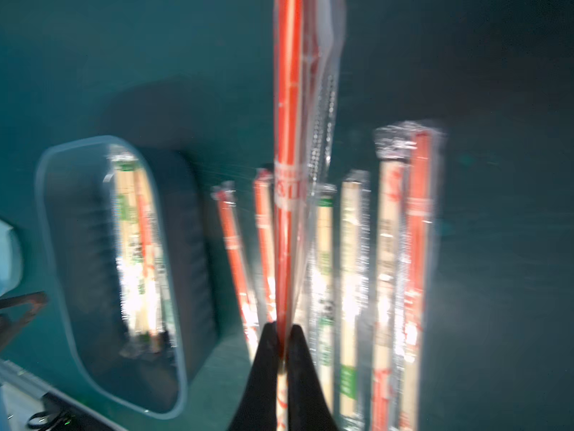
Which is nearer to us in this shot, the surface at (x=397, y=21) or the surface at (x=166, y=385)?
The surface at (x=397, y=21)
How far away does the surface at (x=148, y=97) sit from the point where this was shot?
239 millimeters
Depth-wise, the surface at (x=444, y=280) or the surface at (x=108, y=259): which comes first?
The surface at (x=444, y=280)
What's the depth to the surface at (x=147, y=117)?
245 millimeters
